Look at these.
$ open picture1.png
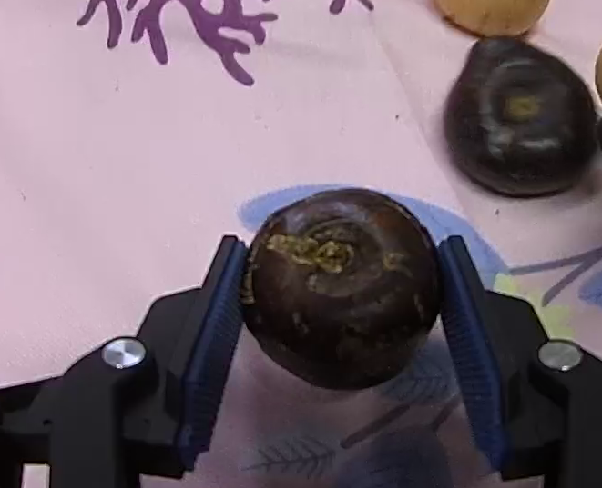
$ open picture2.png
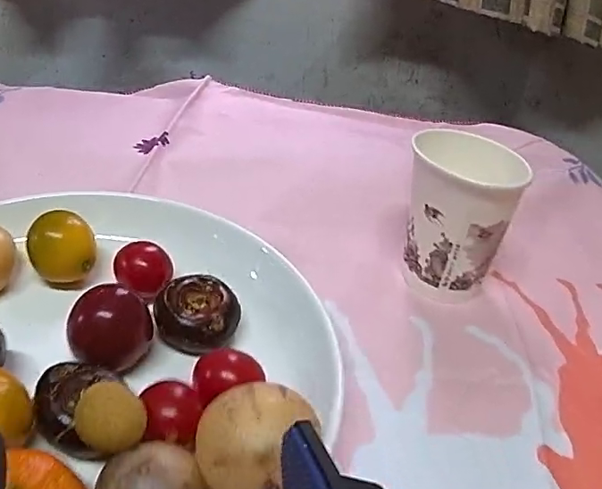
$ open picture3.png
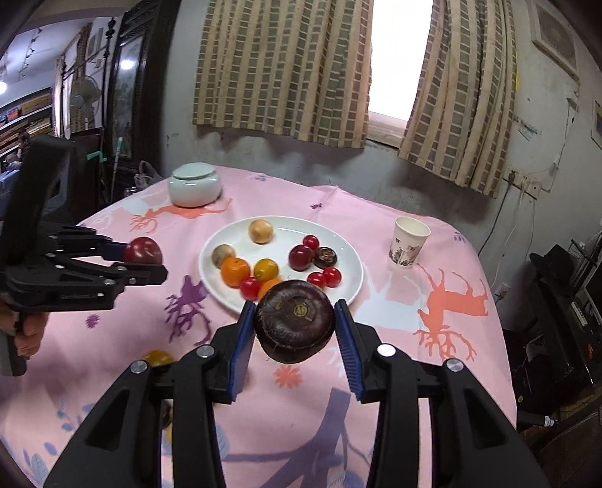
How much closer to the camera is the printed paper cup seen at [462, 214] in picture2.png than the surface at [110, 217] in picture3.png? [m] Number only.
0.137

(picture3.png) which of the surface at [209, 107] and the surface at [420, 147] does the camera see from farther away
surface at [209, 107]

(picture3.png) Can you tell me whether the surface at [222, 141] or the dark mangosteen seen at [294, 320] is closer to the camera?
dark mangosteen seen at [294, 320]

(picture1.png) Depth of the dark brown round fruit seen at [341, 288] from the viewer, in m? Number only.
0.107

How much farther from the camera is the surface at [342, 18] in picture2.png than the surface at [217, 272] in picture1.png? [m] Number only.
0.775

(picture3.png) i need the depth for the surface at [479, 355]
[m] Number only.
0.243

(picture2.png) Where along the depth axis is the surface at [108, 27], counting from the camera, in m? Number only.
0.895

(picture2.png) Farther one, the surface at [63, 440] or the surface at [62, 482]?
surface at [63, 440]

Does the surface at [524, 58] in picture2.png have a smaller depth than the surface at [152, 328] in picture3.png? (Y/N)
N.

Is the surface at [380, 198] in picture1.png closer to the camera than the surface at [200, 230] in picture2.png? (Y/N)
Y.

